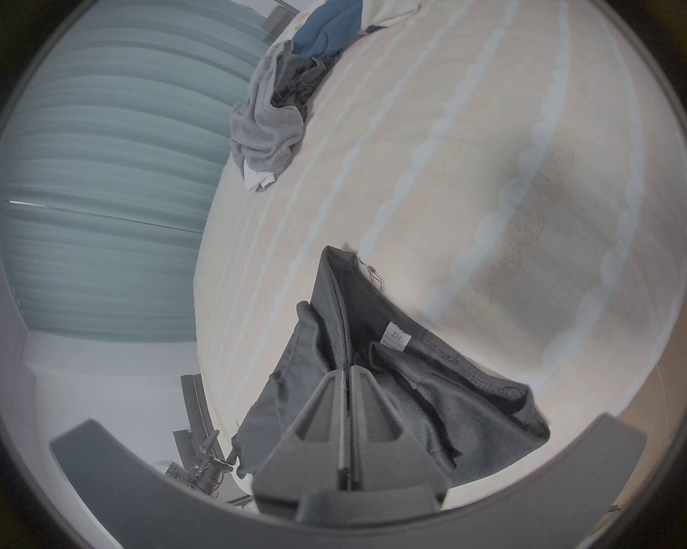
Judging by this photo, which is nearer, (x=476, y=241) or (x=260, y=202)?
(x=476, y=241)

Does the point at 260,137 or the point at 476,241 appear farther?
the point at 260,137

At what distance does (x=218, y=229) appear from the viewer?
0.66 meters

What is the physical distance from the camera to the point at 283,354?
231 mm

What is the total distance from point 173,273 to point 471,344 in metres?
2.12

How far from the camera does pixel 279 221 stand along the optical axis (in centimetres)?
27.8

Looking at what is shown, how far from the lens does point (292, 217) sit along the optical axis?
0.25 metres

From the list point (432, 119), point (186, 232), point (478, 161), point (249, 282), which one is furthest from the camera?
point (186, 232)

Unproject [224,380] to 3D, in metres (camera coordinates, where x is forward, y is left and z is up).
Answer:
(0.466, 0.368, -0.327)

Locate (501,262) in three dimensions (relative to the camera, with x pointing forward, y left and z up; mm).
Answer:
(92, -96, 8)

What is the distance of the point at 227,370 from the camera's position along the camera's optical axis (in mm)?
437

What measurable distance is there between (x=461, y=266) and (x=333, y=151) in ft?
0.66

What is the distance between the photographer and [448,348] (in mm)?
108

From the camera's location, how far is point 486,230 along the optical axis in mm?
99

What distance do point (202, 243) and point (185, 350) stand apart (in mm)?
1881

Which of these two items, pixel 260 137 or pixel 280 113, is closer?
pixel 280 113

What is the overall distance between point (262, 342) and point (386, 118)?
354mm

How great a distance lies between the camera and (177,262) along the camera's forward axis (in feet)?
4.40

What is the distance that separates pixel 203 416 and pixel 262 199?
2.48m

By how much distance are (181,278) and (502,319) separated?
2162 mm

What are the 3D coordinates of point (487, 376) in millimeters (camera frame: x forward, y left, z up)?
(86, -87, -61)

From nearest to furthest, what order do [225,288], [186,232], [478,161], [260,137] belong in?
[478,161] → [260,137] → [225,288] → [186,232]

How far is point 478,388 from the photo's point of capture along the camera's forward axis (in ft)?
0.28
